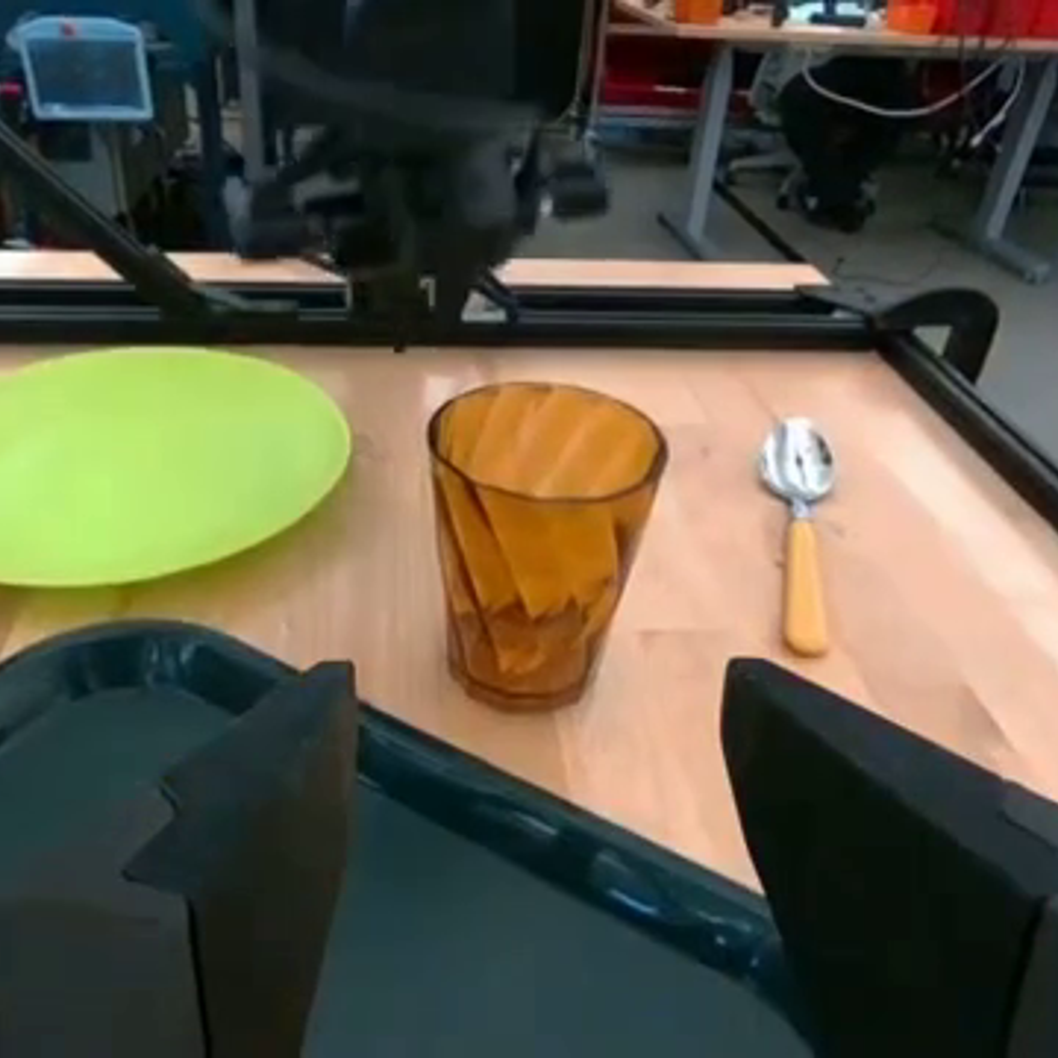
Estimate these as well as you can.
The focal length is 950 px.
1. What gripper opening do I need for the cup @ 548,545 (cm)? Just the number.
7.1
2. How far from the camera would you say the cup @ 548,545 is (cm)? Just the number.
32.4
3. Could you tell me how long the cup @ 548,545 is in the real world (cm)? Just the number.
13.0
